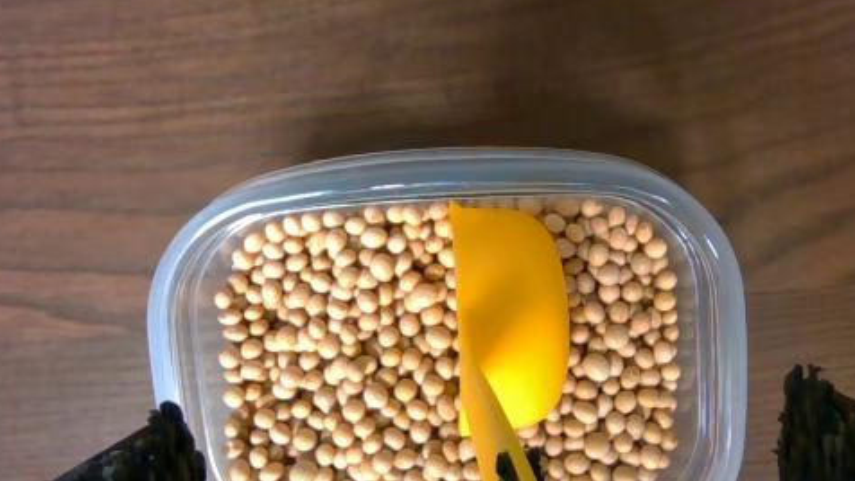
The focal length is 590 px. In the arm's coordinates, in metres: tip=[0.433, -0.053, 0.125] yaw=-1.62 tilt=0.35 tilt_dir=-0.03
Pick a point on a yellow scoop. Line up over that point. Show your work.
Yellow scoop: at (509, 271)
Going straight down, the gripper lands at: (472, 375)
Error right in the picture ≈ 0.009 m
Error up in the picture ≈ 0.022 m
Picture right, in the arm's axes = (cos(yaw), sin(yaw)) = (cos(-1.62), sin(-1.62)) = (-0.049, -0.999)
Picture up, in the arm's axes = (-sin(yaw), cos(yaw)) = (0.999, -0.049)
Move = error right × picture right + error up × picture up = 0.009 × (-0.049, -0.999) + 0.022 × (0.999, -0.049) = (0.022, -0.010) m
Target = tip + move = (0.433, -0.053) + (0.022, -0.010) = (0.455, -0.063) m
Length of the move = √(0.022² + (-0.010)²) = 0.024 m
Lined up before moving (within 0.02 m)? 0.024 ≥ 0.02, so no
